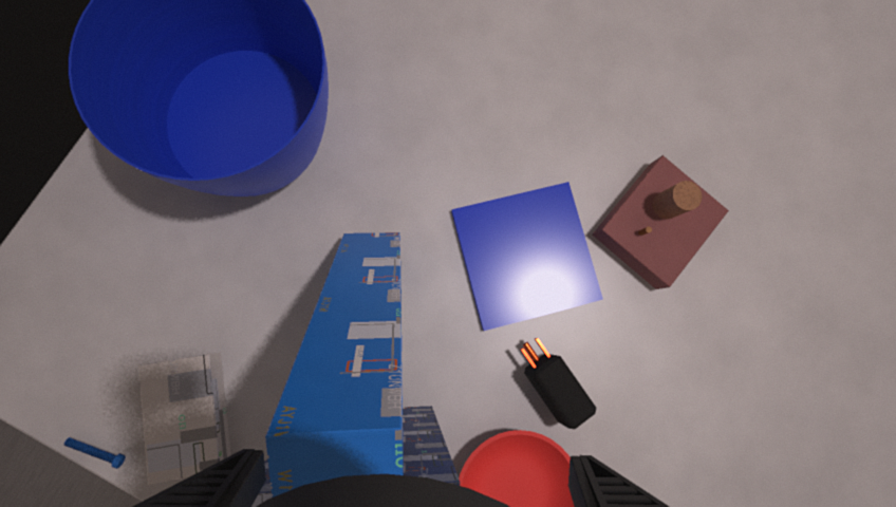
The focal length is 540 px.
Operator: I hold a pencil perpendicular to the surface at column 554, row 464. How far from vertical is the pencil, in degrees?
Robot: 46
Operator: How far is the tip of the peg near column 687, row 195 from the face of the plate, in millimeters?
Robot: 31
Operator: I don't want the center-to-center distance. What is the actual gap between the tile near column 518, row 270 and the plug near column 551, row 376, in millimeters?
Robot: 16
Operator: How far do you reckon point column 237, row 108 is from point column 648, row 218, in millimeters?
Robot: 319
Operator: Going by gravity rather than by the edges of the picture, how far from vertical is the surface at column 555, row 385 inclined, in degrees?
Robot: 90
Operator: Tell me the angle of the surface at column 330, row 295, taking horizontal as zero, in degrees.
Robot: 65
